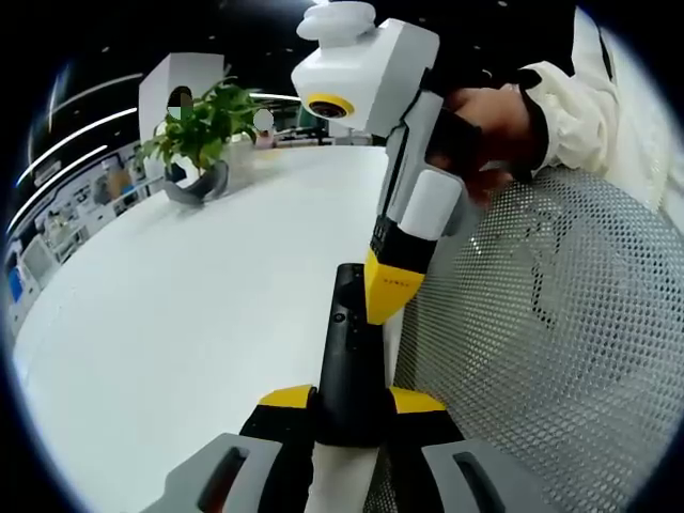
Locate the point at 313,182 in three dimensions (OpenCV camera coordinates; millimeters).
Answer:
(-95, -219, 512)

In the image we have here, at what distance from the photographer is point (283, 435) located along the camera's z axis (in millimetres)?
61

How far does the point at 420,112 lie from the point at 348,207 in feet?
0.993

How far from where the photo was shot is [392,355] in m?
0.148

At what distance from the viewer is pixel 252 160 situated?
1.742ft

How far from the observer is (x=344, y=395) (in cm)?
10.0

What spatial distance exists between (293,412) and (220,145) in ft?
1.940

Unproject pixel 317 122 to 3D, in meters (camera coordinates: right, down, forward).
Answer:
(-0.269, -1.158, 1.448)

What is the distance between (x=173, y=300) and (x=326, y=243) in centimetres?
19.6

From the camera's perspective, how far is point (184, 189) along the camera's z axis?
36.2 centimetres

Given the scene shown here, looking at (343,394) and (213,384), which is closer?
(343,394)

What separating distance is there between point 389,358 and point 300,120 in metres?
1.744

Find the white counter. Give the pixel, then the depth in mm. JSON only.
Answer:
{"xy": [192, 310], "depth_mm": 180}

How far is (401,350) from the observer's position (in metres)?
0.152

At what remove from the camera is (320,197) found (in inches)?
16.48

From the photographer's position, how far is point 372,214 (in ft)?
1.142

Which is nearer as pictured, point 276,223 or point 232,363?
point 232,363

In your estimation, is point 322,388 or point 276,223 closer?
point 322,388
